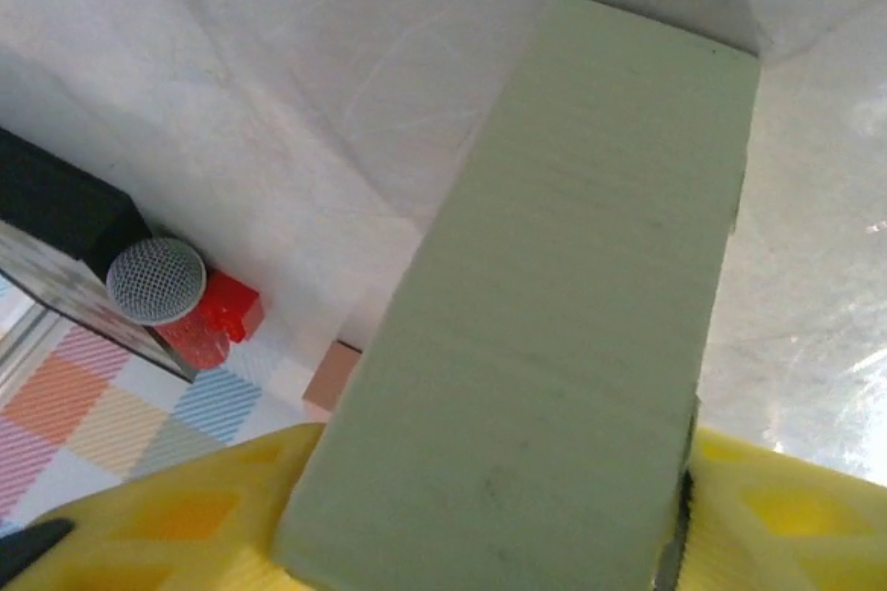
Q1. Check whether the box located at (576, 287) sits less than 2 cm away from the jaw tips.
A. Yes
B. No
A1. B.

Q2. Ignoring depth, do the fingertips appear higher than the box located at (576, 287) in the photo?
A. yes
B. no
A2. B.

